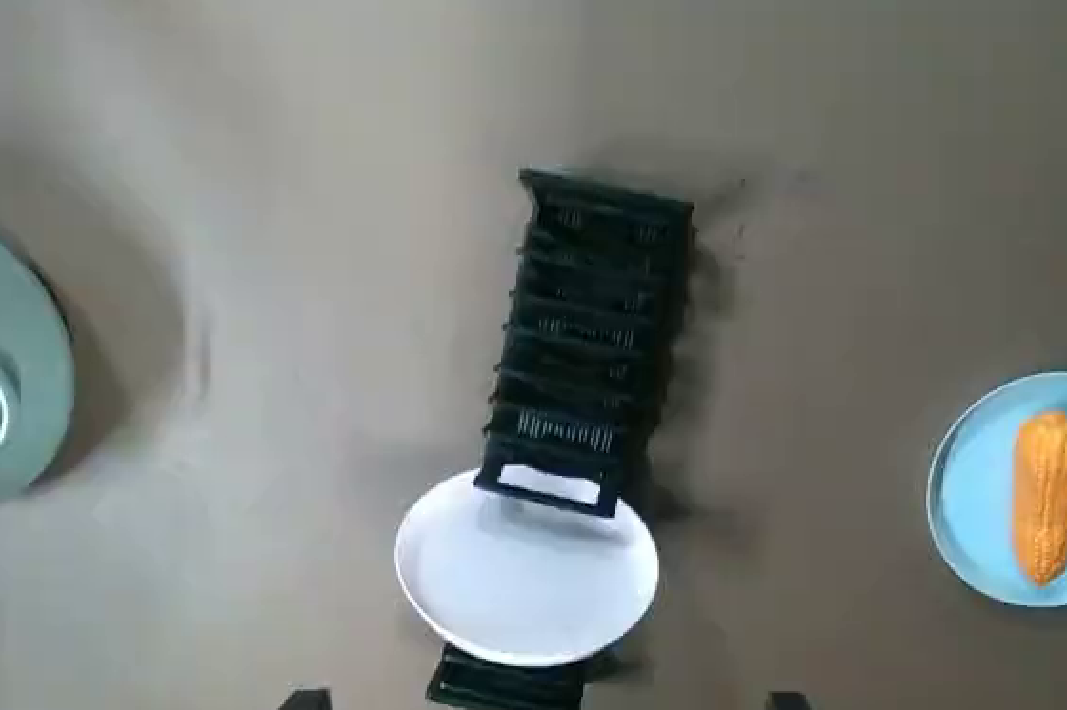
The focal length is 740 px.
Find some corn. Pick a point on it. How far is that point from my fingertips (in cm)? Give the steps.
Where the fingertips would meet: at (554, 699), depth ~ 15.6 cm
Corn: at (1052, 442), depth ~ 52.8 cm
Ahead = object depth - fingertip depth = 52.8 - 15.6 = 37.2 cm
Right of the fingertips ~ 33.9 cm
Down from the fingertips ~ -5.4 cm
Total distance = sqrt(ahead**2 + right**2 + down**2) = sqrt(37.2**2 + 33.9**2 + (-5.4)**2) = 50.6 cm
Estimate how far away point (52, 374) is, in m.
0.592
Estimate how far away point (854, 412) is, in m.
0.579
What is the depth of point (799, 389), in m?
0.579
